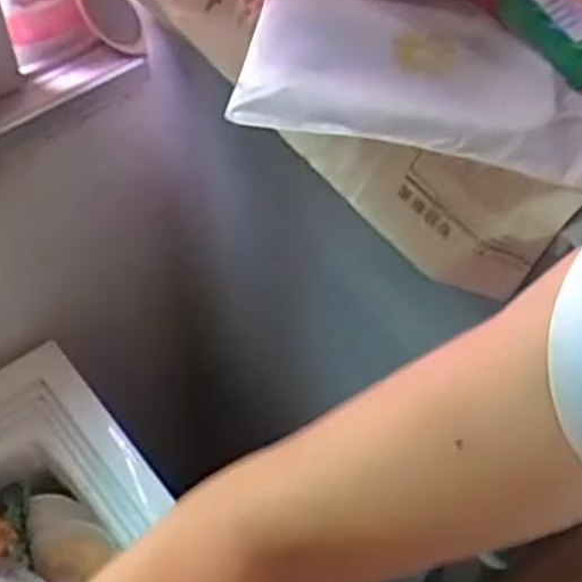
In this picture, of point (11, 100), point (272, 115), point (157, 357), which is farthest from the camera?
point (157, 357)

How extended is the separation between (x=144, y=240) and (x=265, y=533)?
0.633m

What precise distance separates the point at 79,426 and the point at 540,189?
62.4 centimetres

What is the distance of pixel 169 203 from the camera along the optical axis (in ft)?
3.155

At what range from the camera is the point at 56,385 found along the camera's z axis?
92.6 cm

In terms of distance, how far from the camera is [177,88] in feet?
2.868

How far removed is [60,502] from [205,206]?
1.205 feet

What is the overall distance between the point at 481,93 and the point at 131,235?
1.875 feet

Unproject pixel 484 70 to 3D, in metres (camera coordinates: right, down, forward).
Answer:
(0.102, -0.117, 0.467)

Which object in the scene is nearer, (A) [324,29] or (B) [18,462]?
(A) [324,29]

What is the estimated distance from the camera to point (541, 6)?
1.522 feet

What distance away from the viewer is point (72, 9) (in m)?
0.849

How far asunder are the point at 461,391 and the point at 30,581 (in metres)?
0.602

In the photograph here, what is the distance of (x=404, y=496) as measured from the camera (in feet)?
1.122

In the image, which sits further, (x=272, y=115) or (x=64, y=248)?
(x=64, y=248)

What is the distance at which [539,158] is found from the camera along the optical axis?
43.0cm

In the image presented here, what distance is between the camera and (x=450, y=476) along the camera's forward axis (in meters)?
0.331

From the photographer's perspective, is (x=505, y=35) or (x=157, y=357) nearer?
(x=505, y=35)

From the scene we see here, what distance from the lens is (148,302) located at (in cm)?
101.1

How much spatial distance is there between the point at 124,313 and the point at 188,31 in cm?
50.2

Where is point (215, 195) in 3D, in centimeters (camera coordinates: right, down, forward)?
(-8.6, -10.9, 99.0)

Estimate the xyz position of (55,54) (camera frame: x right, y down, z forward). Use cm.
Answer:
(-23.0, -23.1, 84.8)

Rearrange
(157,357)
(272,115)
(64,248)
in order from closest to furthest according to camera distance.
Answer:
(272,115) → (64,248) → (157,357)
